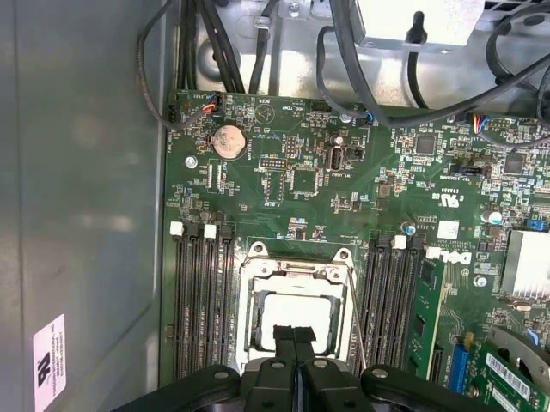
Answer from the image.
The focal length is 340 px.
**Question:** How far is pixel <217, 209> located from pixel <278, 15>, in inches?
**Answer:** 5.2 inches

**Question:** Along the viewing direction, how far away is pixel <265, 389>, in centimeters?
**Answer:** 9.5 centimeters

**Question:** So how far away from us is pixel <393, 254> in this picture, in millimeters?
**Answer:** 219 millimeters

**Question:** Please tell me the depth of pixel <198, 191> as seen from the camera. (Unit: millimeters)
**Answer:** 220 millimeters

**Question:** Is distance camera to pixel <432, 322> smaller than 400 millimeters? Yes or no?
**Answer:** yes

